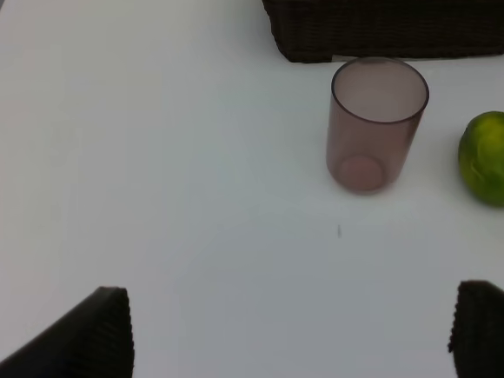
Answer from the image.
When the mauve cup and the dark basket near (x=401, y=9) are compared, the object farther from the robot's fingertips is the dark basket.
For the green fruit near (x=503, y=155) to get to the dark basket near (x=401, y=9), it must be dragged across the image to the left.
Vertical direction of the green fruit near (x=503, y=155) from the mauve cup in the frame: down
